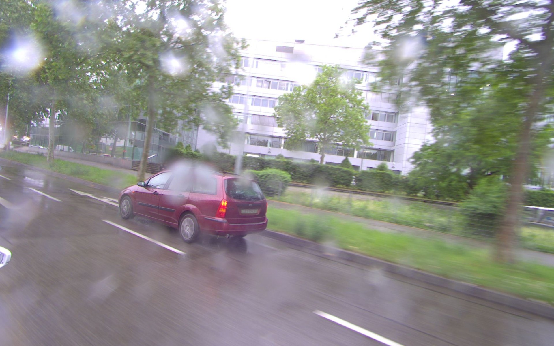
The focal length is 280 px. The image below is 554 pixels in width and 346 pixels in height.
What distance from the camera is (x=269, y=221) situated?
613cm

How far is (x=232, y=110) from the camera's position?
14.8m

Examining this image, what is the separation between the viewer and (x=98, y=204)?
900 centimetres

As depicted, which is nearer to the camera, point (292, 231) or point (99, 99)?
point (292, 231)

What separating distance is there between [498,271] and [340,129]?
26.0 m

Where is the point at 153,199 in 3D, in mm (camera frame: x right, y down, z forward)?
(-2939, 419, 6685)

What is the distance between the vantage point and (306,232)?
788 cm

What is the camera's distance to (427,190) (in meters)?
26.5

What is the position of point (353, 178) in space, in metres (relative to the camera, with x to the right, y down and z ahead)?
(6.91, -0.15, 26.31)

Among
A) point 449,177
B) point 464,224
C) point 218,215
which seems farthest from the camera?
point 449,177

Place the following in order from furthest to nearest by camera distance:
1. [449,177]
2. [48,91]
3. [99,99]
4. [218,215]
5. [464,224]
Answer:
[48,91] > [99,99] > [449,177] > [464,224] > [218,215]

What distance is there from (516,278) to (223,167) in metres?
23.2

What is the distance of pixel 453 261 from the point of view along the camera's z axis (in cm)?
600

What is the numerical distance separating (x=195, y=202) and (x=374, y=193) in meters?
22.7

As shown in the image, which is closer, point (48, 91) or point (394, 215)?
point (394, 215)

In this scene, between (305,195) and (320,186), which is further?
(320,186)

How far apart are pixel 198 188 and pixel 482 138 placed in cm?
1023

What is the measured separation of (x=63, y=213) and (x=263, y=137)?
2093 inches

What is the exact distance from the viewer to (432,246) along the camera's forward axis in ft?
25.5

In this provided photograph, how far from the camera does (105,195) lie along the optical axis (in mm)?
11416

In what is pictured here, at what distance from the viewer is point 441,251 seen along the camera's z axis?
7356 mm

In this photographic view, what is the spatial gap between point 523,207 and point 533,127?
5.73 ft

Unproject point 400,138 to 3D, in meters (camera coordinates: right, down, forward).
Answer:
(23.17, -7.74, 54.10)
